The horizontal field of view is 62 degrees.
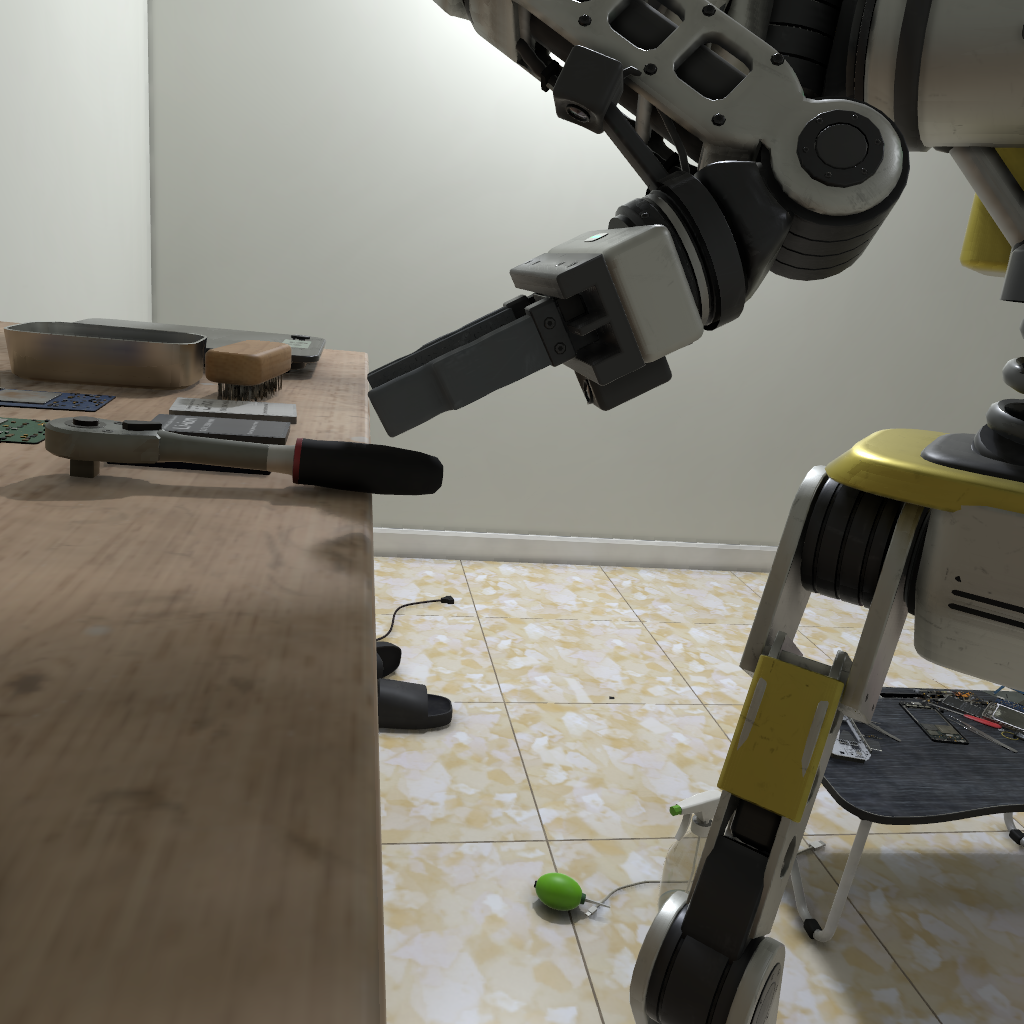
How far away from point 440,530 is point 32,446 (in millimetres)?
2511

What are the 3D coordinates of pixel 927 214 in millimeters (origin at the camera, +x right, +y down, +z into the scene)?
(1403, -1004, 2870)

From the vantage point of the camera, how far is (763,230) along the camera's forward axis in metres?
0.350

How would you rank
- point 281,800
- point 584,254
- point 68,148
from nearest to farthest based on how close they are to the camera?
1. point 281,800
2. point 584,254
3. point 68,148

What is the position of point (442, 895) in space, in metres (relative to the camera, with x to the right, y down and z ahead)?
(-0.113, 0.621, 1.377)

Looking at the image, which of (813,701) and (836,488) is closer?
(813,701)

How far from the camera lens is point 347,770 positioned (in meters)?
0.177

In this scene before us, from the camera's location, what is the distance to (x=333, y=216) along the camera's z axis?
2569mm

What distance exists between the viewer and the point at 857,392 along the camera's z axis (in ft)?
9.896

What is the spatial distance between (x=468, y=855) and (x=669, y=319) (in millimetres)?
1336

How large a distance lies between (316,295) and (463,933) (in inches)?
76.33

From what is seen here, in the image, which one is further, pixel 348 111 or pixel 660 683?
pixel 348 111

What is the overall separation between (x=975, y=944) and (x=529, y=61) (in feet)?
5.061

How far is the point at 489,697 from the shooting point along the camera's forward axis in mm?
2025

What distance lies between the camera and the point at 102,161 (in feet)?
6.615

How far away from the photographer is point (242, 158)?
97.77 inches

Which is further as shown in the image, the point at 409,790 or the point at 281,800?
the point at 409,790

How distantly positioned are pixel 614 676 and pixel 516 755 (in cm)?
48.6

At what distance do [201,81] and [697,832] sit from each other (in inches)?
92.35

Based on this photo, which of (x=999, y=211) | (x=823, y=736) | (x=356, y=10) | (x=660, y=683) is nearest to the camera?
(x=999, y=211)

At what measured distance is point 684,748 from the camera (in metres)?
1.892

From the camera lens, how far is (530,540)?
9.714 ft

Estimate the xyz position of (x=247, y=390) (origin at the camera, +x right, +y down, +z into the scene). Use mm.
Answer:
(-172, -79, 554)
